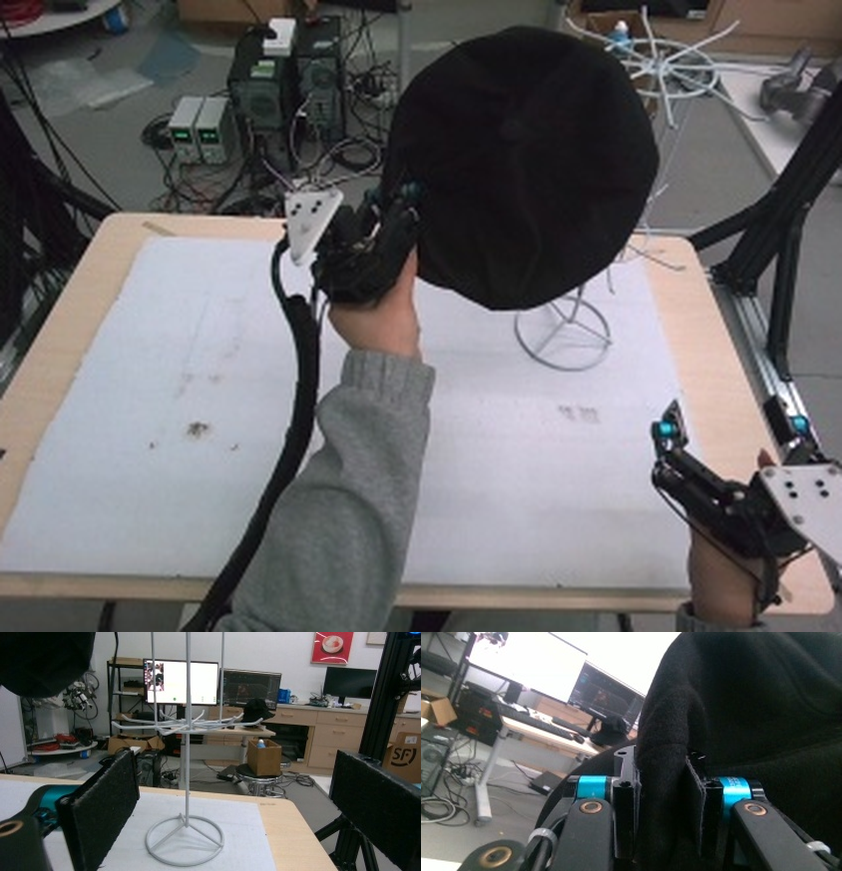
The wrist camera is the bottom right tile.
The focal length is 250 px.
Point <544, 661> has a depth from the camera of 1.56 metres.
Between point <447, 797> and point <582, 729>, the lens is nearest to point <447, 797>.
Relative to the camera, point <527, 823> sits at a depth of 1.68 metres.
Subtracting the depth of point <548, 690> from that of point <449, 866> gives -1.24 metres.
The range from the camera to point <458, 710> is 2.43 metres.
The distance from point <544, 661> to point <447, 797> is 1.01 metres.
